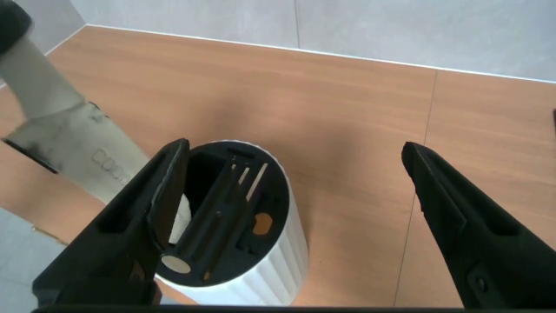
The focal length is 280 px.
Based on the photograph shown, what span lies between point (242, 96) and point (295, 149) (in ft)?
0.71

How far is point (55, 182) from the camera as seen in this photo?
605mm

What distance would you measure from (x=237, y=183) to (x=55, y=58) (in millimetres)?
987

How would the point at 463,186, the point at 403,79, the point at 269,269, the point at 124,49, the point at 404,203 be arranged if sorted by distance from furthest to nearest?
1. the point at 124,49
2. the point at 403,79
3. the point at 404,203
4. the point at 269,269
5. the point at 463,186

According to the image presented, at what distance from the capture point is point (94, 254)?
7.2cm

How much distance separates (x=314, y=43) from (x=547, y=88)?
1.568 ft

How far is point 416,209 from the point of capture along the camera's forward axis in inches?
17.93

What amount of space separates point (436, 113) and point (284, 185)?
1.462 ft

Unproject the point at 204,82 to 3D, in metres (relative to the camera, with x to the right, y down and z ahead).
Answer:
(-0.189, -0.196, 0.754)

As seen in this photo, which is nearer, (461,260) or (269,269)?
(461,260)

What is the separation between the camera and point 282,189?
27.6 cm

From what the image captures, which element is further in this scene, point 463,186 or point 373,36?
point 373,36

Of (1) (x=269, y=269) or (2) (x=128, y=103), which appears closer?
(1) (x=269, y=269)

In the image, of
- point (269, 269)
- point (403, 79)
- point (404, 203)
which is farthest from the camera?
point (403, 79)

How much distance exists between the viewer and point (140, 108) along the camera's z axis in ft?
2.37

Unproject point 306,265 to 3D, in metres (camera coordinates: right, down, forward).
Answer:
(0.042, 0.152, 0.393)

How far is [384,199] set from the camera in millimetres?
474

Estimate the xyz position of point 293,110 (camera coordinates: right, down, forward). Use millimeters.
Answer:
(39, -101, 635)

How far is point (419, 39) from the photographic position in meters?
0.58

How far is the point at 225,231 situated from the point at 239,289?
50 millimetres

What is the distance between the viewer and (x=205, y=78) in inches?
29.95

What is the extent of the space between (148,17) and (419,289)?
939mm

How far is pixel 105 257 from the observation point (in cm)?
7.2
